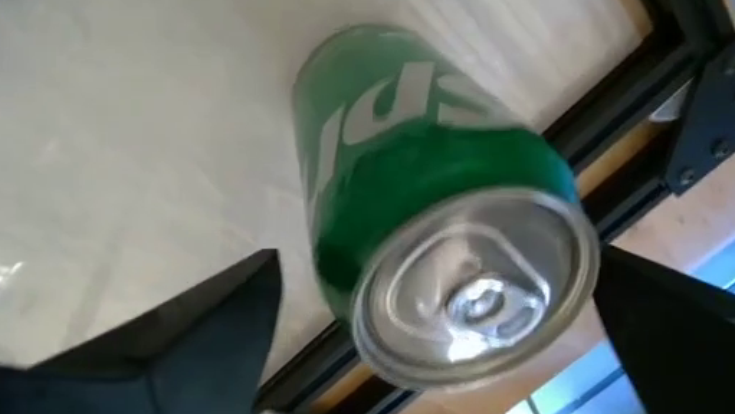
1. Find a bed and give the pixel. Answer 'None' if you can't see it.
None
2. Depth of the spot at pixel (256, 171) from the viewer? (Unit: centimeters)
Roughly 21 centimetres from the viewpoint.
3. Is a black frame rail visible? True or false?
true
